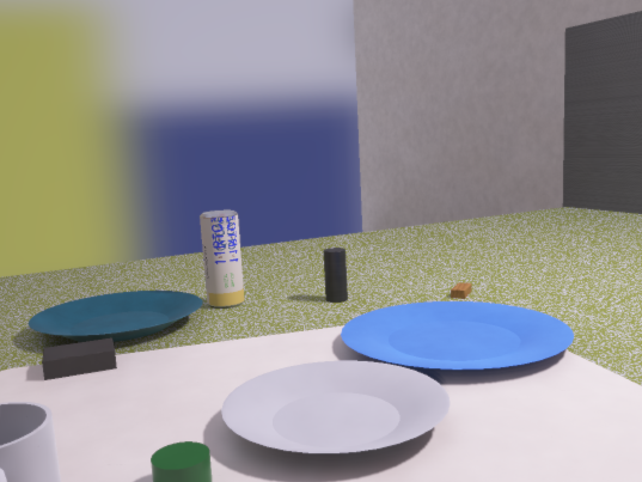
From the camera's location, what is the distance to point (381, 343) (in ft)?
2.280

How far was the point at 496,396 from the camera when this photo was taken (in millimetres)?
561

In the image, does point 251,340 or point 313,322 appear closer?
point 251,340

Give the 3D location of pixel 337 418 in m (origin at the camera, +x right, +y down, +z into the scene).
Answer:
(0.014, 0.144, 0.524)

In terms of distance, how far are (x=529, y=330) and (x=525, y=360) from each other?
0.114 meters

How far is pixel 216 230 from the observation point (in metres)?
0.885

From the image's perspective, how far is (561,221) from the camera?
1551mm

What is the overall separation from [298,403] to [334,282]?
35.7 cm

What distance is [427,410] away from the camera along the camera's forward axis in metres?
0.507

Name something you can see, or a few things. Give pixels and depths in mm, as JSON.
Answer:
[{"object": "cylinder", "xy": [335, 275], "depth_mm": 900}, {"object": "box", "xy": [78, 359], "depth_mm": 664}, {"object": "plate", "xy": [457, 335], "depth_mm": 721}]

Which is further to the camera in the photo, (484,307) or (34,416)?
(484,307)

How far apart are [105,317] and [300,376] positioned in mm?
396

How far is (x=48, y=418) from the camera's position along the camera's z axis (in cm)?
37.4

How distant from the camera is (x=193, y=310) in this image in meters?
0.826

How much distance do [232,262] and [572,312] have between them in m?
0.446

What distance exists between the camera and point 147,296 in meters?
0.930

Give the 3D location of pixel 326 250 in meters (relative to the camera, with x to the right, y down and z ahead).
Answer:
(0.008, 0.014, 0.906)
